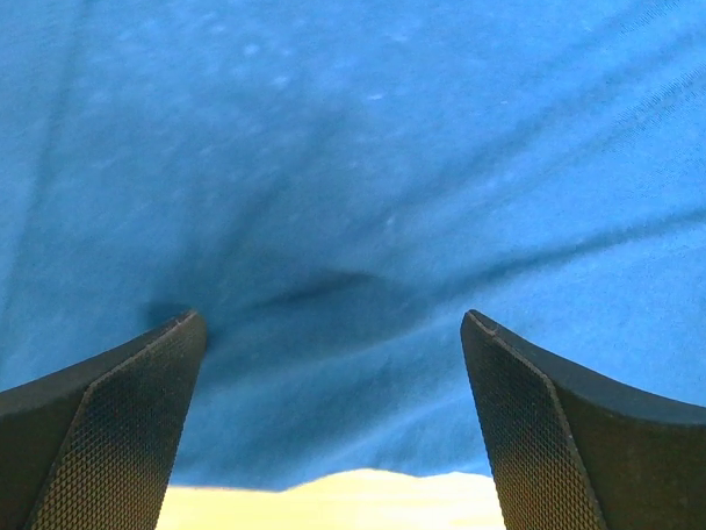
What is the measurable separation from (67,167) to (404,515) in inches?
7.64

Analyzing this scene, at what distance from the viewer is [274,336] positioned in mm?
165

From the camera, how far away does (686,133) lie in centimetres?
19.1

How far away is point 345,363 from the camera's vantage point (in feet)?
0.582

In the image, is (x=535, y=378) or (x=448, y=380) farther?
(x=448, y=380)

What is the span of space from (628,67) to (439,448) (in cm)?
17.4

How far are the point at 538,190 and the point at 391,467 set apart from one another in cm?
13.2

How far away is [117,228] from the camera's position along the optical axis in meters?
0.143

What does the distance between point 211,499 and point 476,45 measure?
7.73 inches

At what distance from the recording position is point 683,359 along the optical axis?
229 mm

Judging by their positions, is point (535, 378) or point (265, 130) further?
point (265, 130)

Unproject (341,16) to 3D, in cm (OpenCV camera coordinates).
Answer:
(-0.4, -7.9, 14.4)

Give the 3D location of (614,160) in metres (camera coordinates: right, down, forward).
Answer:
(0.107, -0.043, 0.186)

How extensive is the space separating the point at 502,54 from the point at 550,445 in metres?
0.134

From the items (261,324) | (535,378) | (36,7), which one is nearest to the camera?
(535,378)

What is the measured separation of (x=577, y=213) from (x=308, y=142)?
0.379ft

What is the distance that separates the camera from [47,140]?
0.131 metres

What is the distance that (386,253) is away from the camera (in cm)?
17.0

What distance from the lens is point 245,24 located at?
137 mm

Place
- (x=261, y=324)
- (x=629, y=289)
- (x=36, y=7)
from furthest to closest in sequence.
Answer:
1. (x=629, y=289)
2. (x=261, y=324)
3. (x=36, y=7)

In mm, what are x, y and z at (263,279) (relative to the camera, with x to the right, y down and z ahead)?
(-31, 5, 158)

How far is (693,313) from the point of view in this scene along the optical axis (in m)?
0.222

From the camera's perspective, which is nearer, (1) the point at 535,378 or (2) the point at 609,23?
(1) the point at 535,378
